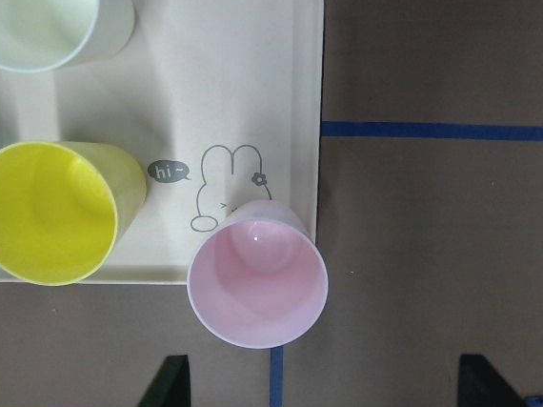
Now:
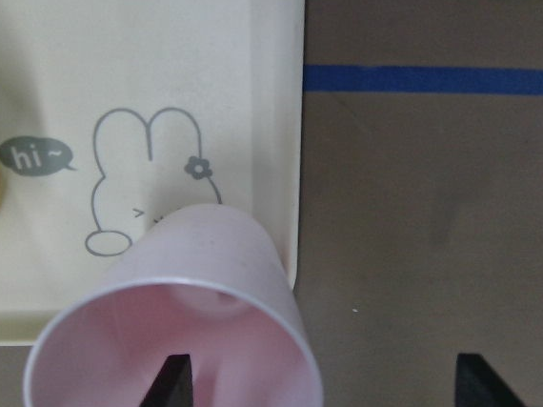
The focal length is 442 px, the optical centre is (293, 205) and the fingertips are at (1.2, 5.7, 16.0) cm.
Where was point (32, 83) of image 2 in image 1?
[171, 130]
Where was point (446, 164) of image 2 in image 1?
[405, 179]
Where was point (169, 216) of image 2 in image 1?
[240, 207]
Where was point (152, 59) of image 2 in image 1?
[237, 118]
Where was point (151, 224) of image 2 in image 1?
[230, 212]
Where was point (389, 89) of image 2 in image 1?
[370, 135]
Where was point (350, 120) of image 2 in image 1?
[347, 153]
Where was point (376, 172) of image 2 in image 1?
[362, 184]
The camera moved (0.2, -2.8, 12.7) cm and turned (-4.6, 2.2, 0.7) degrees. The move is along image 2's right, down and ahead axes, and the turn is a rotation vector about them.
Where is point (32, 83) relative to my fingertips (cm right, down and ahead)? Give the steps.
In image 1: (171, 130)
Lens distortion: small
Corrected for the turn = (171, 130) rotated by (4.6, -2.2, -0.7) degrees = (149, 93)
Parallax in x = 149 - 32 = 117 px
Pixels from centre = 149 - 293 = -144 px
Depth = (focal length × move right - pixels from centre × move ahead) / parallax = (442 × 0.2 - (-144) × 12.7) / 117 = (88.4 - (-1828.8)) / 117 = 1917.2 / 117 = 16.4 cm
Right of the camera = (x - centre x) × depth / focal length = (32 - 293) × 16.4 / 442 = -9.7 cm
Down from the camera = (y - centre y) × depth / focal length = (83 - 205) × 16.4 / 442 = -4.5 cm
Offset = (right, down, depth) - fingertips = (-9.7, -4.5, 16.4) - (1.2, 5.7, 16.0) = (-10.9, -10.2, 0.4) cm
Between the fingers? no
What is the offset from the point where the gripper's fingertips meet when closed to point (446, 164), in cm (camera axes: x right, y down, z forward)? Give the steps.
In image 1: (405, 179)
Lens distortion: small
Corrected for the turn = (405, 179) rotated by (4.6, -2.2, -0.7) degrees = (387, 142)
Parallax in x = 387 - 446 = -59 px
Pixels from centre = 387 - 293 = 94 px
Depth = (focal length × move right - pixels from centre × move ahead) / parallax = (442 × 0.2 - 94 × 12.7) / (-59) = (88.4 - 1193.8) / (-59) = -1105.4 / (-59) = 18.7 cm
Right of the camera = (x - centre x) × depth / focal length = (446 - 293) × 18.7 / 442 = 6.5 cm
Down from the camera = (y - centre y) × depth / focal length = (164 - 205) × 18.7 / 442 = -1.7 cm
Offset = (right, down, depth) - fingertips = (6.5, -1.7, 18.7) - (1.2, 5.7, 16.0) = (5.3, -7.4, 2.7) cm
Between the fingers? no
